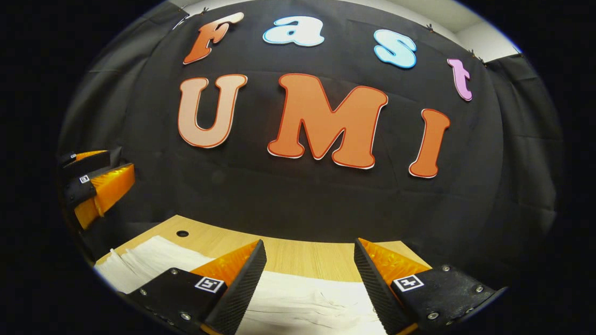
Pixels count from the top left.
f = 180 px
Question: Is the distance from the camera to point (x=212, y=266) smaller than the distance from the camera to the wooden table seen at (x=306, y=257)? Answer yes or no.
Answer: yes

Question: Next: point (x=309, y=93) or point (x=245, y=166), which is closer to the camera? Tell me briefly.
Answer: Point (x=309, y=93).

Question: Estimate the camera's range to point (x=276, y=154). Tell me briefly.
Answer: Its depth is about 54.3 cm.

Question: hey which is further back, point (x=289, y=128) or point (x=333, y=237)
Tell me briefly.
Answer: It would be point (x=333, y=237).

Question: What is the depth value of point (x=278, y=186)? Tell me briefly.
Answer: 57.3 cm or so.

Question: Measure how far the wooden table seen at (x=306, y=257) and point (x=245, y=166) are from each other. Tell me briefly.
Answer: It comes to 42.4 cm.

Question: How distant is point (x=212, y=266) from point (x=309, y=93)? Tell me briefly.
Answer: My estimate is 52.7 cm.

